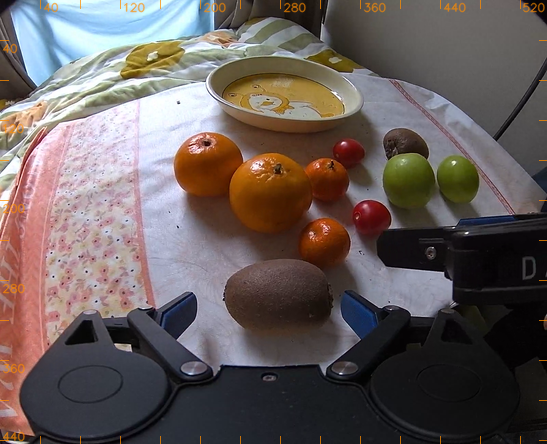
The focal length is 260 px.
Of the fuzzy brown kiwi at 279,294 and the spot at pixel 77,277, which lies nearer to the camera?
the fuzzy brown kiwi at 279,294
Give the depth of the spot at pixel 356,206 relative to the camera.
20.0 cm
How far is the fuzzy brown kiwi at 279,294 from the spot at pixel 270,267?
1.7 cm
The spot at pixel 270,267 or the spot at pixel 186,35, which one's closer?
the spot at pixel 270,267
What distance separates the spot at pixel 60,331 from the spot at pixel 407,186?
31.4 cm
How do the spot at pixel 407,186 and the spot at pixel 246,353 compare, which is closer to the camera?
the spot at pixel 246,353
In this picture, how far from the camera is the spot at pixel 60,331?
14.0 cm
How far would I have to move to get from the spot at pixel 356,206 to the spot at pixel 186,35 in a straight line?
150.4 cm
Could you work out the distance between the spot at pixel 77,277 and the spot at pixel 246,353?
15.0 cm
